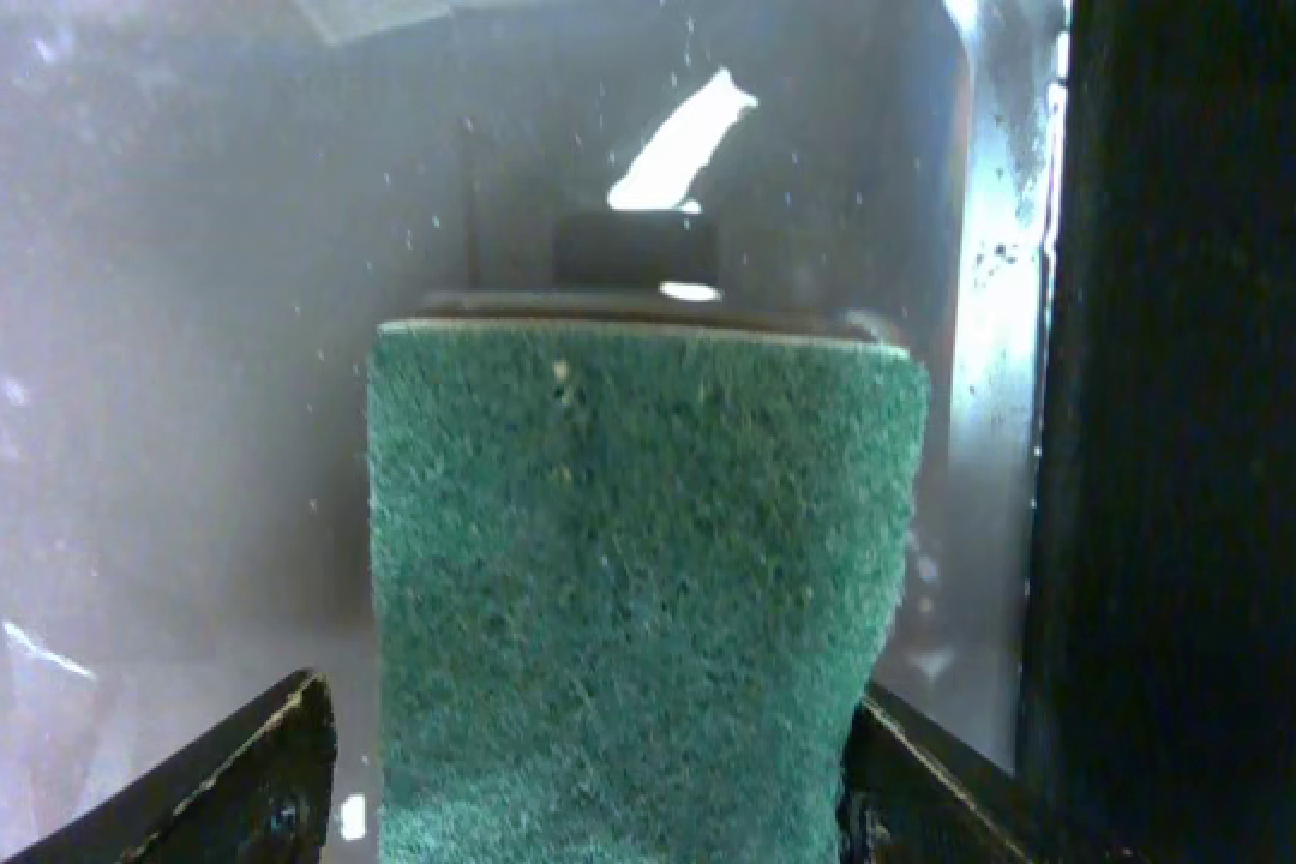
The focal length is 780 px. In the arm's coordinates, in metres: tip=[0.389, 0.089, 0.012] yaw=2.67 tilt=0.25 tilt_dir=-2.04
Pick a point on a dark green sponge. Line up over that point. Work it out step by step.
Dark green sponge: at (644, 478)
Going straight down, the gripper lands at: (574, 714)
Offset right in the picture ~ 0.007 m
Offset up in the picture ~ 0.033 m
Picture right, in the arm's axes = (cos(yaw), sin(yaw)) = (cos(2.67), sin(2.67)) = (-0.891, 0.454)
Picture up, in the arm's axes = (-sin(yaw), cos(yaw)) = (-0.454, -0.891)
Move = offset right * picture right + offset up * picture up = 0.007 * (-0.891, 0.454) + 0.033 * (-0.454, -0.891) = (-0.021, -0.026) m
Goal = tip + move = (0.389, 0.089) + (-0.021, -0.026) = (0.368, 0.063) m
Length of the move = sqrt((-0.021)**2 + (-0.026)**2) = 0.033 m
Lined up before moving (within 0.02 m)? 0.033 >= 0.02, so no
